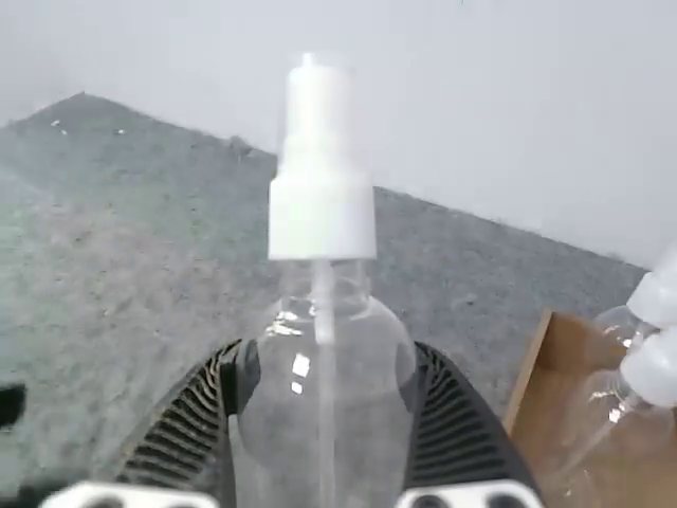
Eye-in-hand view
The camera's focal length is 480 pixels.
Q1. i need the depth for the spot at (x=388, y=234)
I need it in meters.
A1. Roughly 0.498 meters.

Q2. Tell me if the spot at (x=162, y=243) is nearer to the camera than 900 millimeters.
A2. Yep.

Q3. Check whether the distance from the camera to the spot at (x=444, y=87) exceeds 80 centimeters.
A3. Nope.

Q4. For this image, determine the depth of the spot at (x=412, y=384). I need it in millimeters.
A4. Roughly 112 millimeters.

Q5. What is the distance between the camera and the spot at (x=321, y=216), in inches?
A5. Roughly 4.1 inches.

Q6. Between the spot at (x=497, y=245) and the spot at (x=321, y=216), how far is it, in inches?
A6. Roughly 16.3 inches.

